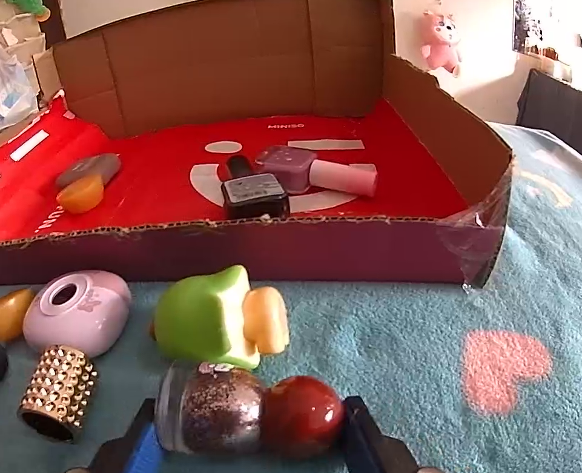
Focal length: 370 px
Which is further off, point (518, 201) or point (289, 46)? Format: JSON
Answer: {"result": "point (289, 46)"}
How much farther off is point (501, 75) than point (368, 127)? Measure in centimetres. Format: JSON
Answer: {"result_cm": 90}
At what distance from the camera does point (69, 18) appear? Measure in centimetres. Format: JSON
Answer: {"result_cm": 112}
From the camera's point of view, which is nearer: point (410, 188) or point (393, 158)? Format: JSON
Answer: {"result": "point (410, 188)"}
How much distance lies between point (289, 46) and point (501, 75), point to point? Measure in centimetres. Format: JSON
Answer: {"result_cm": 135}
Tell me how far it is between point (69, 18) and point (518, 201). Measure in centimetres. Format: JSON
Answer: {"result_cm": 161}
